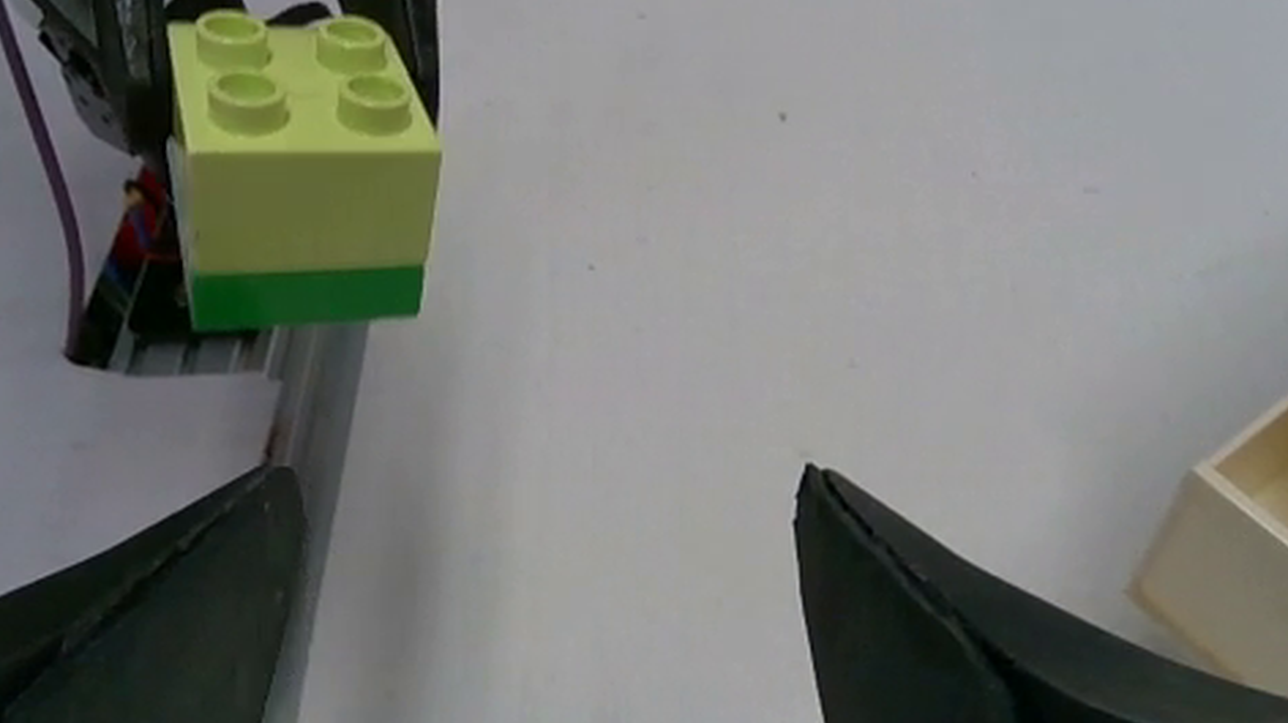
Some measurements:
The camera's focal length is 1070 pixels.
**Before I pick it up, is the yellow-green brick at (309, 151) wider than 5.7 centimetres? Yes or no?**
No

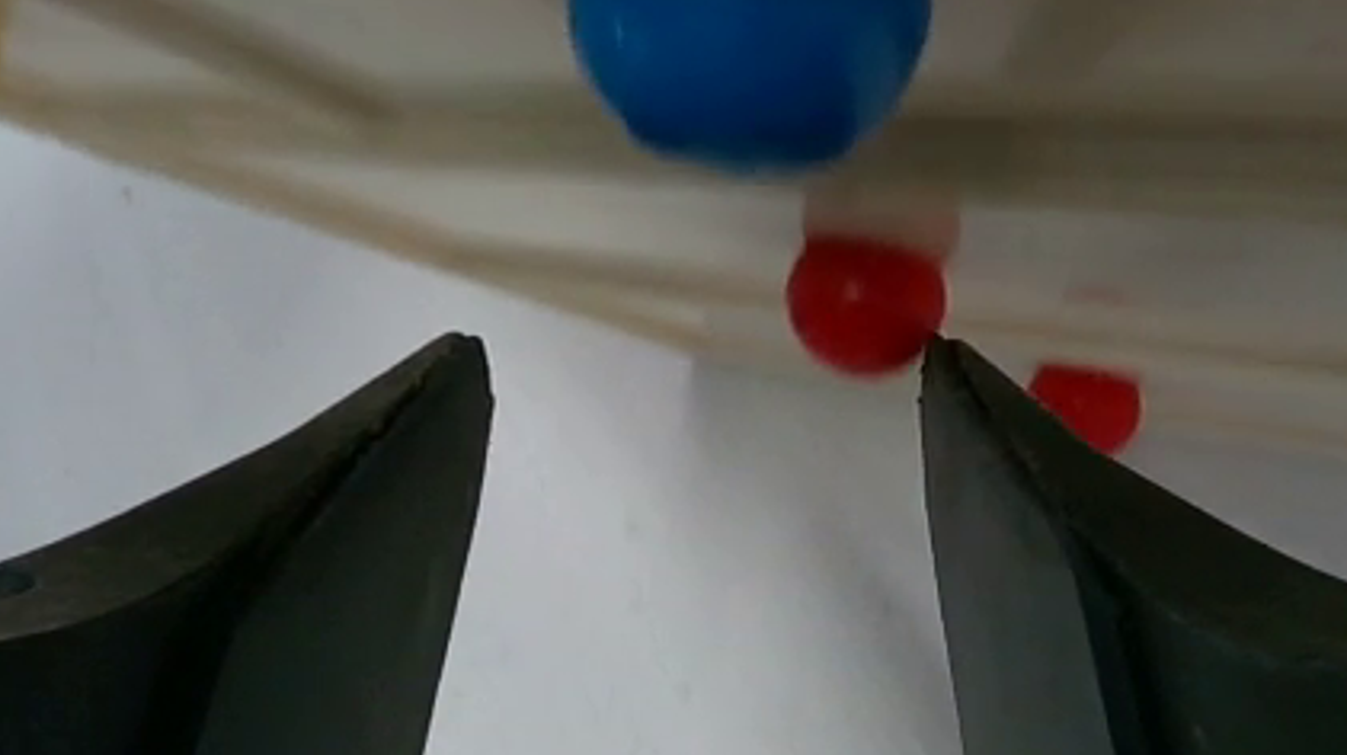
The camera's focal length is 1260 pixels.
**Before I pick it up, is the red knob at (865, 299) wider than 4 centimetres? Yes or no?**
No

